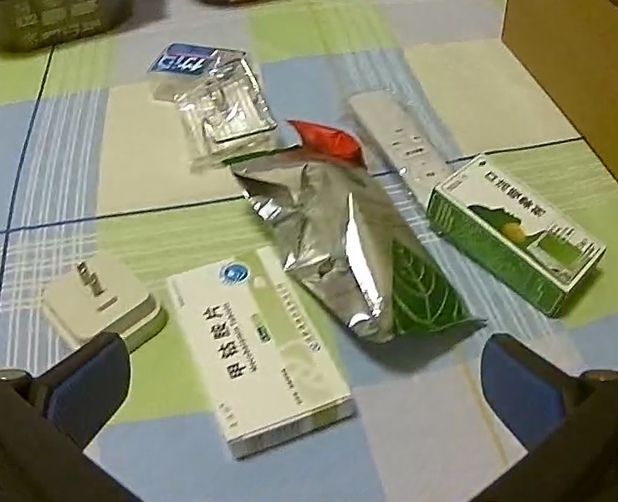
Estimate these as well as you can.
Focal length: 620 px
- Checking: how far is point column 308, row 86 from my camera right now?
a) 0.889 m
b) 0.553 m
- b) 0.553 m
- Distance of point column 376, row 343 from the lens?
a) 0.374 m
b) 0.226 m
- a) 0.374 m
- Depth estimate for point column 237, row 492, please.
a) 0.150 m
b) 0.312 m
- b) 0.312 m
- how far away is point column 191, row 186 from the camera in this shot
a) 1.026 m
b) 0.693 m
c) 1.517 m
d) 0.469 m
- d) 0.469 m
